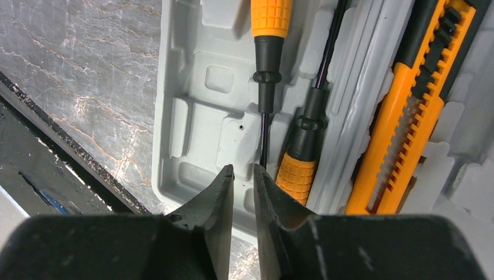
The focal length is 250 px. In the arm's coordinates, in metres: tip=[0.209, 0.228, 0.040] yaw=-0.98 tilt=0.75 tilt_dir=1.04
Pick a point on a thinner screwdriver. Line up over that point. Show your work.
Thinner screwdriver: pixel (297, 175)
Where the gripper would land: (252, 162)
Offset right in the image ≈ 0.031 m
Offset up in the image ≈ -0.003 m
Image right, in the arm's axes = (cos(yaw), sin(yaw)) = (cos(-0.98), sin(-0.98)) = (0.557, -0.830)
Image up, in the arm's axes = (-sin(yaw), cos(yaw)) = (0.830, 0.557)
Move = offset right × image right + offset up × image up = 0.031 × (0.557, -0.830) + (-0.003) × (0.830, 0.557) = (0.015, -0.027) m
New position = tip + move = (0.209, 0.228) + (0.015, -0.027) = (0.224, 0.201) m
Distance to move = √(0.015² + (-0.027)²) = 0.031 m
Lined up before the move (within 0.02 m)? 0.031 ≥ 0.02, so no
